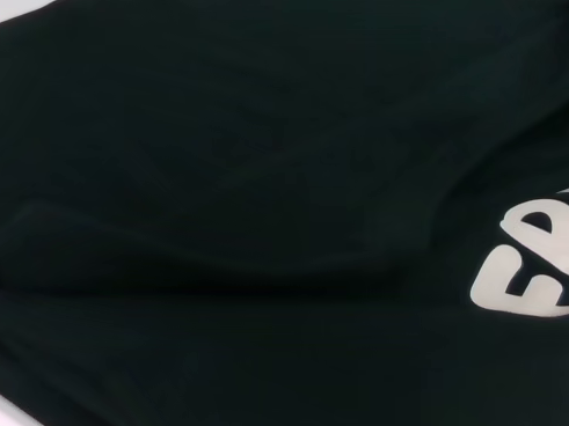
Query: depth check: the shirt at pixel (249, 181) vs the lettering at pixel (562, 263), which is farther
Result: the shirt
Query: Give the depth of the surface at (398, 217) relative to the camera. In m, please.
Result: approximately 0.332 m
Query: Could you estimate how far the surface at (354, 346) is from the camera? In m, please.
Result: approximately 0.271 m
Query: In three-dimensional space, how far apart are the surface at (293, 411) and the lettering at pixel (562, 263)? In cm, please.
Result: approximately 13.5 cm
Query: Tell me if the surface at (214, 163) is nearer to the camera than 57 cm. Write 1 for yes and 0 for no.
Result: 1
